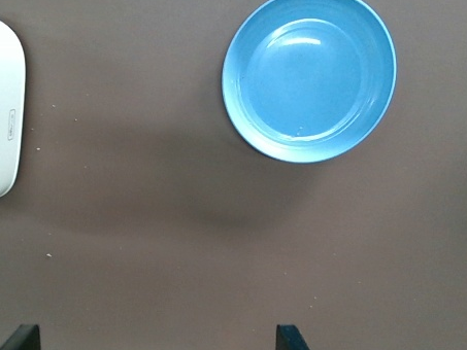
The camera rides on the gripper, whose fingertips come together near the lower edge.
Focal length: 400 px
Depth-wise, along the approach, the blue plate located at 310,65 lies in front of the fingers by 32.7 cm.
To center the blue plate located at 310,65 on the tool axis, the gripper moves 16.0 cm to the right and 17.4 cm up.
